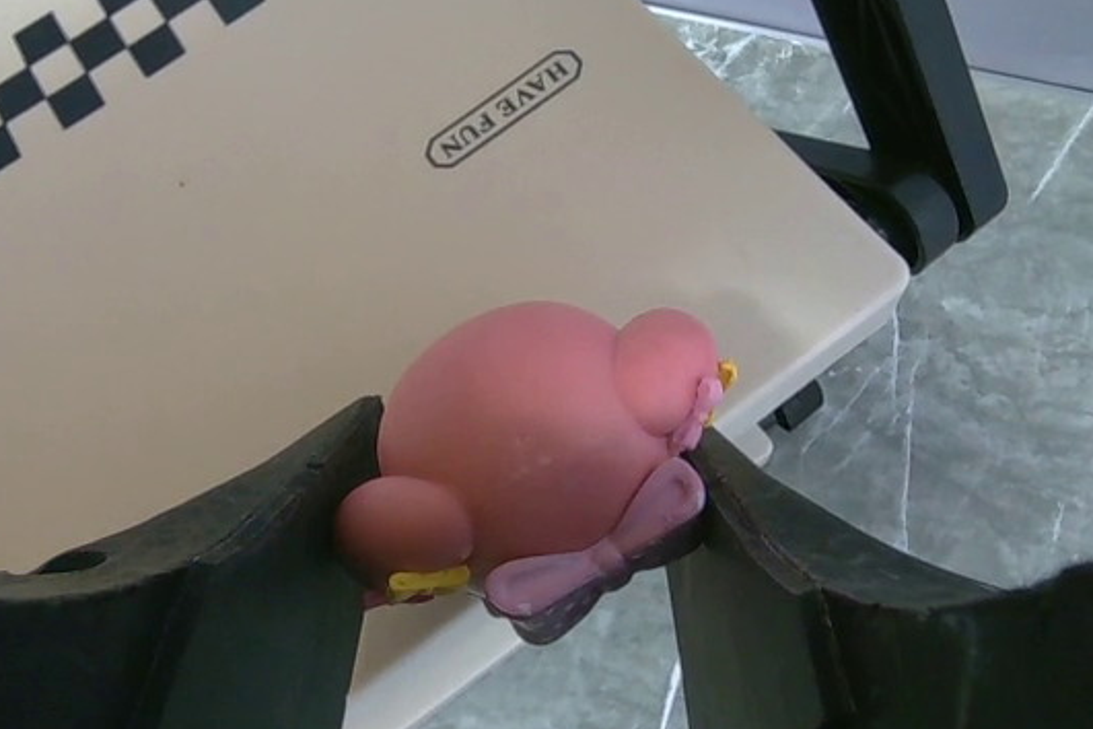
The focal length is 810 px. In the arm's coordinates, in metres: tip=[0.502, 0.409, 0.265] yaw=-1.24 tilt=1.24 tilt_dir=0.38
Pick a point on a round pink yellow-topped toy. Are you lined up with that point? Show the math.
Round pink yellow-topped toy: at (536, 487)
Where the gripper would land if lowered straight down: (520, 419)
Gap right in the picture ≈ 0.008 m
Gap up in the picture ≈ -0.019 m
Picture right, in the arm's axes = (cos(yaw), sin(yaw)) = (cos(-1.24), sin(-1.24)) = (0.325, -0.946)
Picture up, in the arm's axes = (-sin(yaw), cos(yaw)) = (0.946, 0.325)
Move = gap right * picture right + gap up * picture up = 0.008 * (0.325, -0.946) + (-0.019) * (0.946, 0.325) = (-0.015, -0.014) m
Target = tip + move = (0.502, 0.409) + (-0.015, -0.014) = (0.487, 0.395) m
Length of the move = sqrt((-0.015)^2 + (-0.014)^2) = 0.021 m
Lined up (within 0.02 m)? 0.021 >= 0.02, so no
